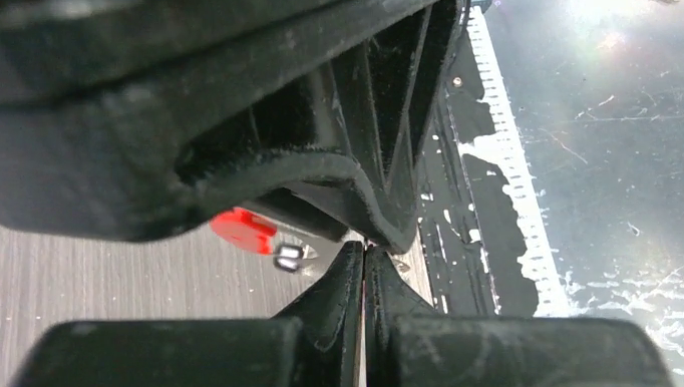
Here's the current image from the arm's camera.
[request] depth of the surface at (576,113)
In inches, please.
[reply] 18.5
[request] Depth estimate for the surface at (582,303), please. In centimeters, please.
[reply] 40.6
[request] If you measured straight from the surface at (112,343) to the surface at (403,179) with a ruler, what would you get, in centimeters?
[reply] 10.0
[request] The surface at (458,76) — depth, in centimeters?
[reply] 49.0
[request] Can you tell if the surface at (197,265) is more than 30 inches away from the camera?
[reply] No
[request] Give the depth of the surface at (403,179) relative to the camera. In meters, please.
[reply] 0.126
